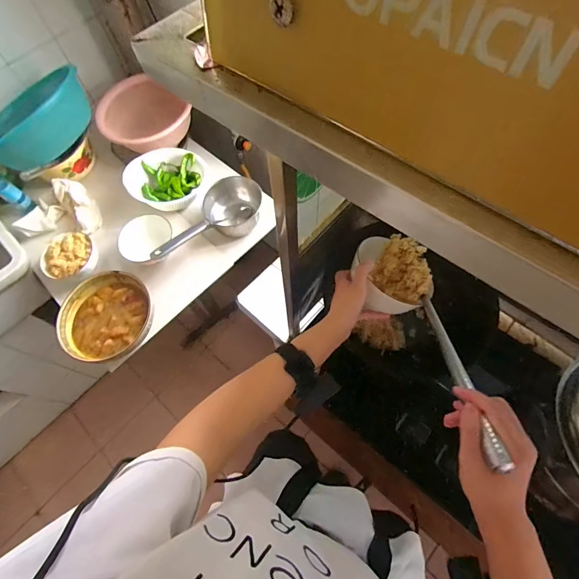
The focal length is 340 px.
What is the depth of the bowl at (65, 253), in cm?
86.8
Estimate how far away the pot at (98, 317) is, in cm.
82.0
